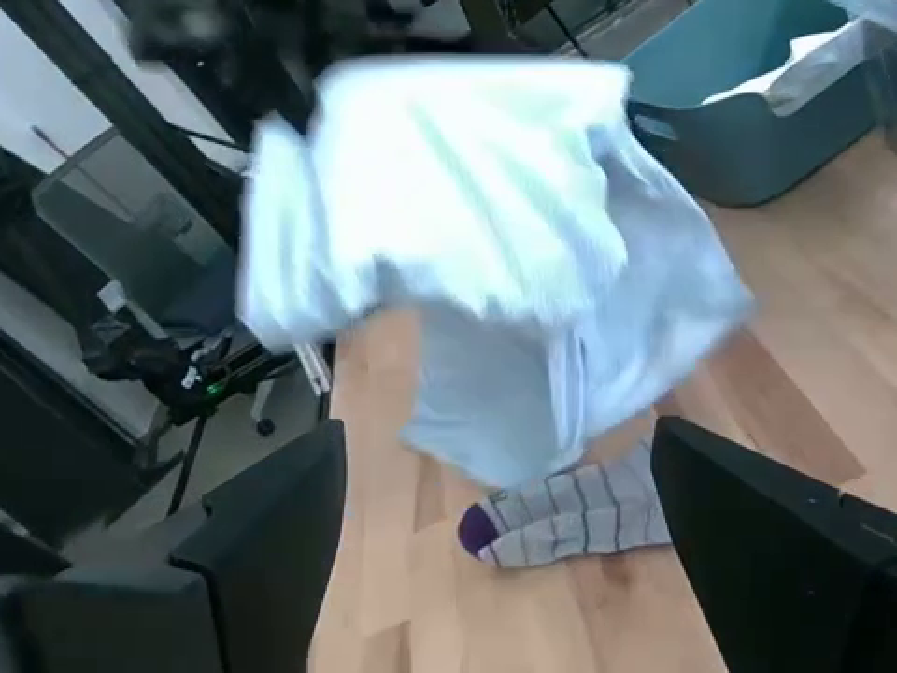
Measured only along the gripper's pointing direction, how far away from the fingertips is the striped sock?
=> ~24.7 cm
How much should the hand move in the plane perpendicular to the gripper's axis to point right at the striped sock?
=> 7.8 cm right, 20.2 cm down
